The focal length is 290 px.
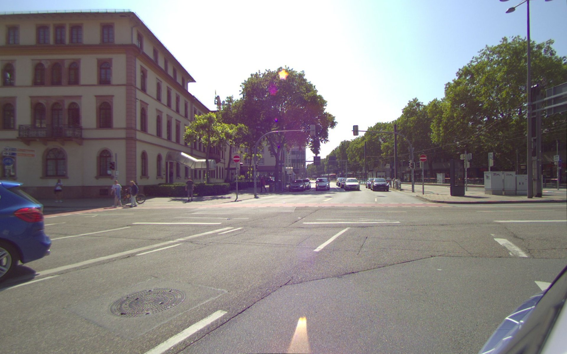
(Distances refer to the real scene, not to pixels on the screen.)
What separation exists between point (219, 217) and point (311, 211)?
396 cm

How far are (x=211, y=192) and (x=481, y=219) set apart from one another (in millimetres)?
22545

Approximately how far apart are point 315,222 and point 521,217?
6.84m

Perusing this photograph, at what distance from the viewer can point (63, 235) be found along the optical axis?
836 centimetres

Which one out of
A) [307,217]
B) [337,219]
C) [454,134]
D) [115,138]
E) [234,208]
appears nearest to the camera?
[337,219]

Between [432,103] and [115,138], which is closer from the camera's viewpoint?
[115,138]

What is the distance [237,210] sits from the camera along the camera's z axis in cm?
1440

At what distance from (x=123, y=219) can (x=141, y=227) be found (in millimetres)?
2811

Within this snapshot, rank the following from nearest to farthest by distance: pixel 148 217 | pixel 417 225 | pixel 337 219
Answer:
pixel 417 225 → pixel 337 219 → pixel 148 217

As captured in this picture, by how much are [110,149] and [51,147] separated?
5.19 metres

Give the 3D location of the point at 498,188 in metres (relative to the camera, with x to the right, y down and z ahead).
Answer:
(16.22, 1.05, 21.70)

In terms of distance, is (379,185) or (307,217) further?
(379,185)

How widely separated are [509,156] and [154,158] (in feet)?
185

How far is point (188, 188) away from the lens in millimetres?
22274

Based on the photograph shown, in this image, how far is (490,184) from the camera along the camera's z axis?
22186 millimetres

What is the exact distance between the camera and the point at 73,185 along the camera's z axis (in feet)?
84.7

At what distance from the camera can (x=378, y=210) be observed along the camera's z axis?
42.4 ft

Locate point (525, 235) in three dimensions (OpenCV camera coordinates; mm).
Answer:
(5824, 1414, 6958)

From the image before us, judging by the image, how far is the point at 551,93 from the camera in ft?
57.1

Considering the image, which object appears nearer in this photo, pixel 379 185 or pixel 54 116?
pixel 54 116

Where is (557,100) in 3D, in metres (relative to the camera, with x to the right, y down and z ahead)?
(16.07, -4.06, 16.98)

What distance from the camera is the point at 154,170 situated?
30381 millimetres

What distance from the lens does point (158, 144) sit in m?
31.2
